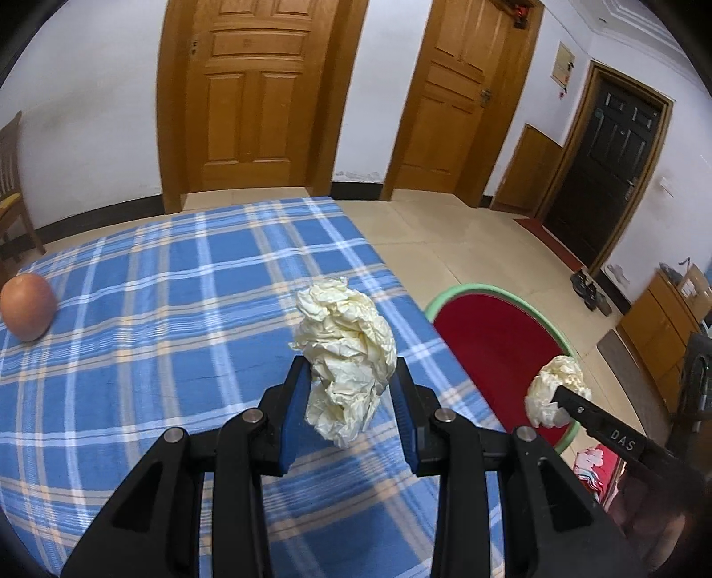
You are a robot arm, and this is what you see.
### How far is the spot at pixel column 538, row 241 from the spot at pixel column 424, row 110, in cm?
146.3 centimetres

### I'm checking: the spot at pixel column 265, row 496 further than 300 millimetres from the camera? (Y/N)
N

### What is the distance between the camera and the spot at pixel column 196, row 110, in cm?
107.2 centimetres

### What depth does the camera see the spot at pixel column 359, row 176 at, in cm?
156.0 centimetres

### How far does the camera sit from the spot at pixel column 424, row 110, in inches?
60.2 inches

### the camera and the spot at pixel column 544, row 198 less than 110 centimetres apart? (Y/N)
N

